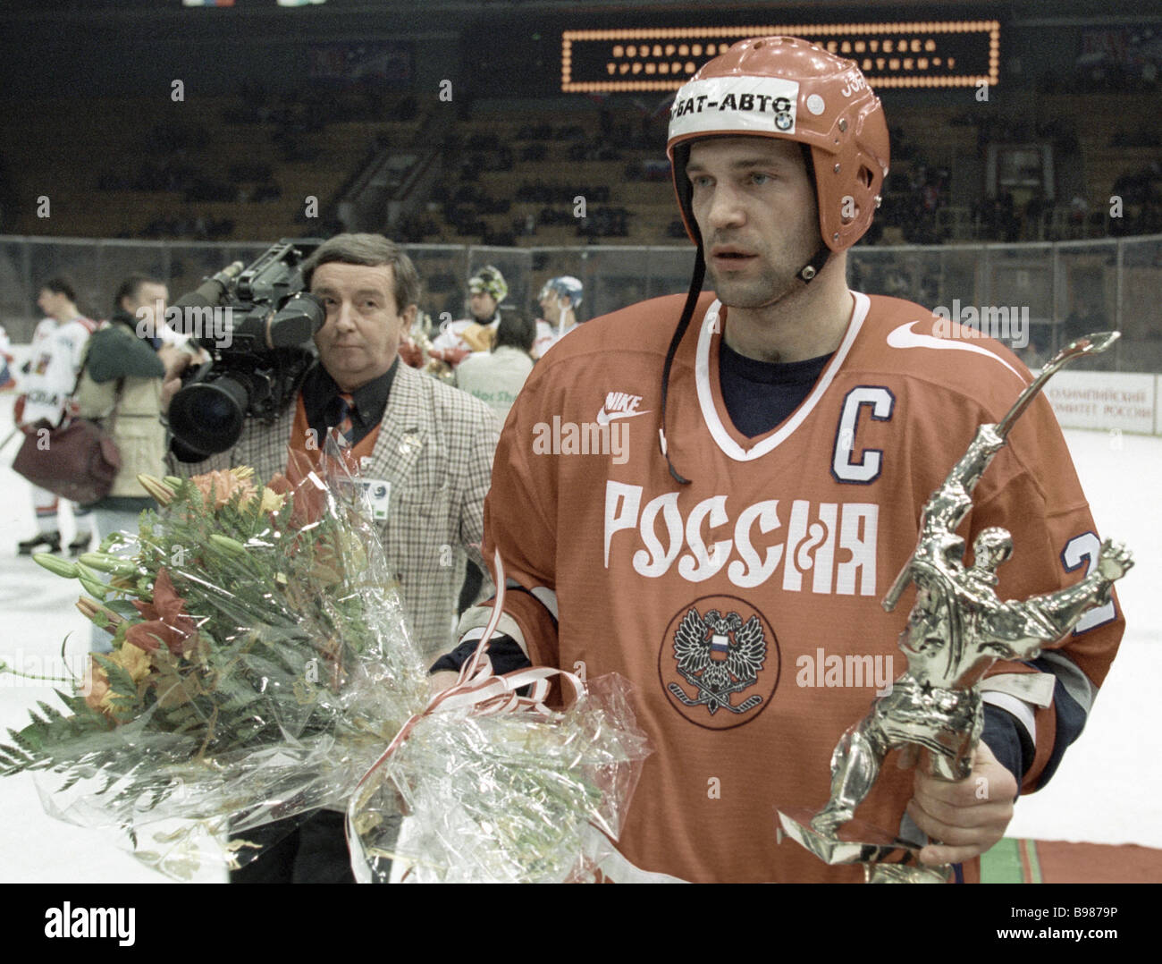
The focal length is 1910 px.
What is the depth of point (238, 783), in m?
1.807
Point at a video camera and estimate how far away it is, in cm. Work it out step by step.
Position in the image: (243, 348)
Edge pixels: (189, 460), (297, 241)
Size in the image = √((297 - 189)² + (460 - 241)²) = 244 px
Physical size ≈ 37.7 cm
Depth = focal length × physical size / size in the image = 1910 × 37.7 / 244 = 295.1 cm
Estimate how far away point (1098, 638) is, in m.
1.953
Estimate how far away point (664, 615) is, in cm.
201.2
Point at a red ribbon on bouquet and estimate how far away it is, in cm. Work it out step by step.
Position in the image: (476, 701)
Edge pixels: (347, 834), (530, 666)
Size in the image = √((530 - 347)² + (834 - 666)²) = 248 px
Physical size ≈ 24.4 cm
Depth = focal length × physical size / size in the image = 1910 × 24.4 / 248 = 187.9 cm
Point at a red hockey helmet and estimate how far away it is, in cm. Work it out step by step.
Position in the image: (791, 114)
Edge pixels: (694, 77), (887, 173)
Size in the image = √((887 - 694)² + (173 - 77)²) = 216 px
Physical size ≈ 23.0 cm
Depth = focal length × physical size / size in the image = 1910 × 23.0 / 216 = 203.4 cm
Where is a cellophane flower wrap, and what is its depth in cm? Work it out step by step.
Position in the image: (501, 784)
Edge pixels: (348, 840), (640, 732)
Size in the image = √((640 - 348)² + (840 - 732)²) = 311 px
Physical size ≈ 29.7 cm
Depth = focal length × physical size / size in the image = 1910 × 29.7 / 311 = 182.4 cm
